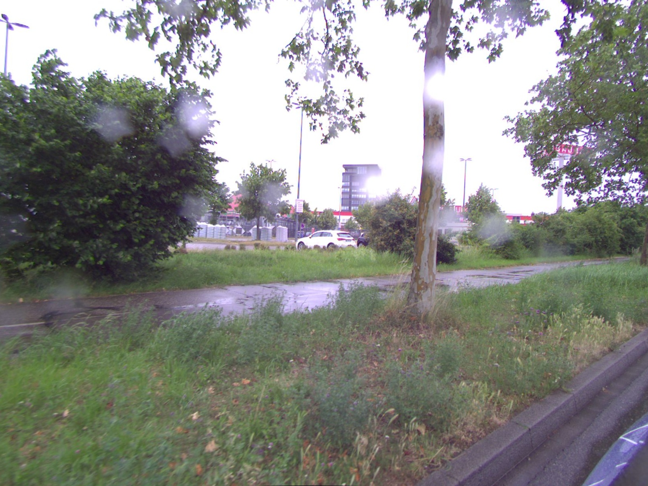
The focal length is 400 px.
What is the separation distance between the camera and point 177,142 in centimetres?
928

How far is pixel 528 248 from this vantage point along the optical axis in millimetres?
26335

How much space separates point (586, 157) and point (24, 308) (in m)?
19.1

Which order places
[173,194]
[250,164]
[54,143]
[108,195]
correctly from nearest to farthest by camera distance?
1. [54,143]
2. [108,195]
3. [173,194]
4. [250,164]

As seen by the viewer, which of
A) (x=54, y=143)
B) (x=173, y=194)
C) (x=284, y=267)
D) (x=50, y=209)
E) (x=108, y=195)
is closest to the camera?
(x=54, y=143)

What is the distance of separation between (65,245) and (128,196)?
1619 millimetres

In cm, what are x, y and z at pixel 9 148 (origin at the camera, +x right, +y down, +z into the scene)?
(-603, -174, 746)

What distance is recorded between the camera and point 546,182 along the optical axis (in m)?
18.6

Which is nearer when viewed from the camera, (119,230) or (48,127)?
(48,127)

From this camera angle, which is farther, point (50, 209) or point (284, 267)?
point (284, 267)

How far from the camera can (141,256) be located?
28.7 feet

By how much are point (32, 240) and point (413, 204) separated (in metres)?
15.1

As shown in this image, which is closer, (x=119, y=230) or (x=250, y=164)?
(x=119, y=230)

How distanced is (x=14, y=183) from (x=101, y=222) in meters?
1.73

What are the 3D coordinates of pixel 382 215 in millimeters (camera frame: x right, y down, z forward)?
(2746, -1240, 18921)

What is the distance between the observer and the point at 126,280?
9188mm

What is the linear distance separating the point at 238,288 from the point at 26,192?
4988 millimetres

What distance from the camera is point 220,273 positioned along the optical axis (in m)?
11.3

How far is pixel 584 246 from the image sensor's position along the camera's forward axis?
1226 inches

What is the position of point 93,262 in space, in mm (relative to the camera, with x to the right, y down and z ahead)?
(-4826, 395, 8239)

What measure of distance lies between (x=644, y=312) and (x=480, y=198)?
110 ft

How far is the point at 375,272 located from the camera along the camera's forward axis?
1421 centimetres

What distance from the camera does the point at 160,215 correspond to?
8960 mm
